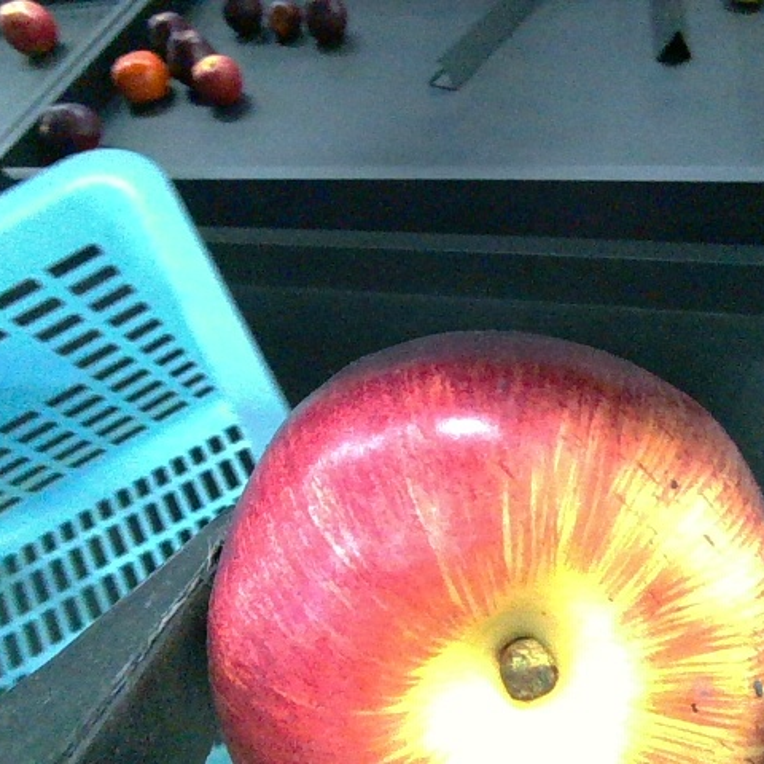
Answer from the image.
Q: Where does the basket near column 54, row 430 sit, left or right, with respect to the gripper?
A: left
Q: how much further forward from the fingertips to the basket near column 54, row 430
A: 22.0 centimetres
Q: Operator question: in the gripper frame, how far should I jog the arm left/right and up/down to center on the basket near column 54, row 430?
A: 22.4 centimetres to the left, then 12.8 centimetres down
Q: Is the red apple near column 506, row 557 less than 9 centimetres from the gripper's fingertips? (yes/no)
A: yes
